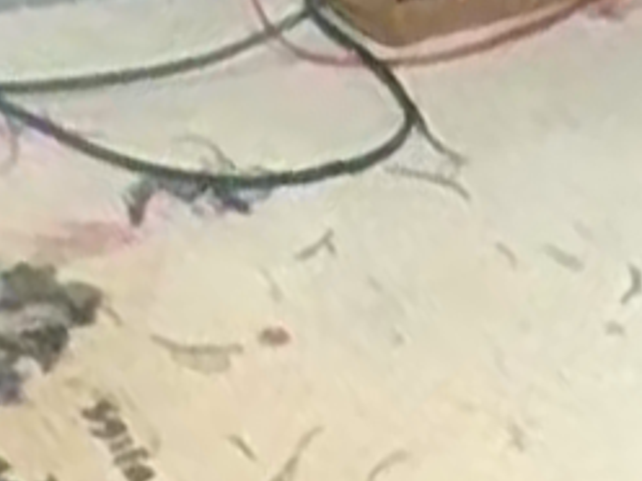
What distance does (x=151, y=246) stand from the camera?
0.59 m

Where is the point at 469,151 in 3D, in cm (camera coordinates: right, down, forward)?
(5.0, -3.0, 64.2)

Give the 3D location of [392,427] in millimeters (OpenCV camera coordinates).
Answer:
(19, 51, 523)

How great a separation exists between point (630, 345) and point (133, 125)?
180 millimetres

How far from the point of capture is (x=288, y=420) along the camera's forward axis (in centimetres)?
52.3

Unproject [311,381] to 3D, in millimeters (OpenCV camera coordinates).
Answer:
(-2, 39, 537)

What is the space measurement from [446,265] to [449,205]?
0.03 m

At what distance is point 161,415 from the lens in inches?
20.69

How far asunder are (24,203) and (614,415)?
0.639ft

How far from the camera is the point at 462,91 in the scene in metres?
0.68

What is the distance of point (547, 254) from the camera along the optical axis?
23.46 inches

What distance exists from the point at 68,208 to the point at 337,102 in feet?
0.34

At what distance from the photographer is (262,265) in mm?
578

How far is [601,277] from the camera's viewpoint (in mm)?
587

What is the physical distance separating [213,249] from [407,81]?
4.86 inches

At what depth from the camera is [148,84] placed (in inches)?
25.61

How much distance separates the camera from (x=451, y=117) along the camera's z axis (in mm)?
659

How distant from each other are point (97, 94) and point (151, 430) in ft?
0.53
